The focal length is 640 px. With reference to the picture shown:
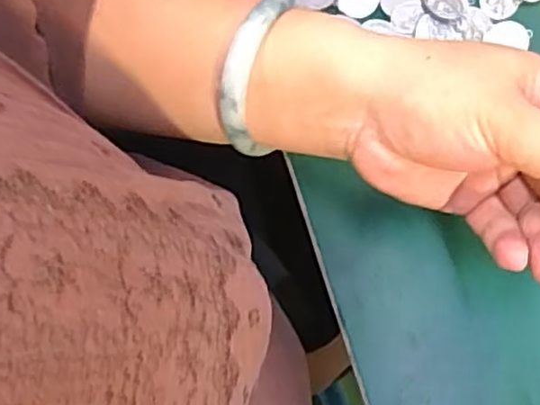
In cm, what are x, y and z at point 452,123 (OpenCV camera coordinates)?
(6.5, -2.8, 21.9)

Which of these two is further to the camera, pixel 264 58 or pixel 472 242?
pixel 472 242

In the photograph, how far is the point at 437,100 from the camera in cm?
22.2

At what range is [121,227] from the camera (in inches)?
7.34

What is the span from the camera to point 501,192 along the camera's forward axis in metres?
0.257

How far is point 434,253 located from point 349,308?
5.0 cm

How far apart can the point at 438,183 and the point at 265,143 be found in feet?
0.247

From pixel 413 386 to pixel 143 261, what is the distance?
0.518 feet

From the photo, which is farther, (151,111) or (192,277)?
(151,111)

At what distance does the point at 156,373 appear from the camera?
0.183m

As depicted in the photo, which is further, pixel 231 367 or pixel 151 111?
pixel 151 111

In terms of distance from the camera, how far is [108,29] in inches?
10.69

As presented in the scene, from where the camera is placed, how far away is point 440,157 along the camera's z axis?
230 mm

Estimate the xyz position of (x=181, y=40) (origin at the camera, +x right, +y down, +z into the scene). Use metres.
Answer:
(-0.034, -0.065, 0.269)

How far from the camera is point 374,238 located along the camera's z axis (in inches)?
12.30

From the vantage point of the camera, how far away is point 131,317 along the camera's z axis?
0.179m

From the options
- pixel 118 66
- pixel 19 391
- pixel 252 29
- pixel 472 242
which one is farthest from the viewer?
pixel 472 242

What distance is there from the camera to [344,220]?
12.45 inches

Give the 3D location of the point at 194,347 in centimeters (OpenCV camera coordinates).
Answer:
(-2.1, 4.3, 19.5)

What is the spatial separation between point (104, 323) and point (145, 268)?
0.021 metres

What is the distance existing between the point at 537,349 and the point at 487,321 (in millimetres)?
27

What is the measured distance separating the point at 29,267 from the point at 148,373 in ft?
0.141

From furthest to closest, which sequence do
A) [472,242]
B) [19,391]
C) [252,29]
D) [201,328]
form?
[472,242] > [252,29] > [201,328] > [19,391]
